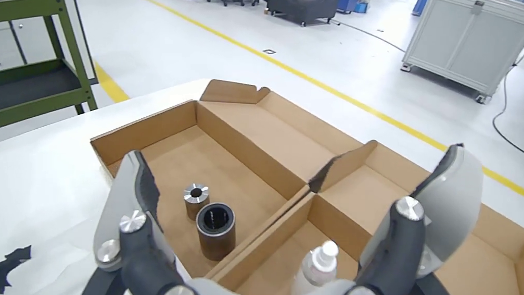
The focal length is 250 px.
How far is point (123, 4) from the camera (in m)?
3.264
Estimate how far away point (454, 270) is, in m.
0.327
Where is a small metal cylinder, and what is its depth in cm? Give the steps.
Pixel: (197, 198)
Opposite edges: (186, 210), (205, 186)
Apparent span = √((205 - 186)² + (210 - 186)²) = 31 px
True span ≈ 4.6 cm
Distance from the camera = focal length · true span / apparent span = 250 · 4.6 / 31 = 37.1 cm
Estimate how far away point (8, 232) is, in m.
0.347
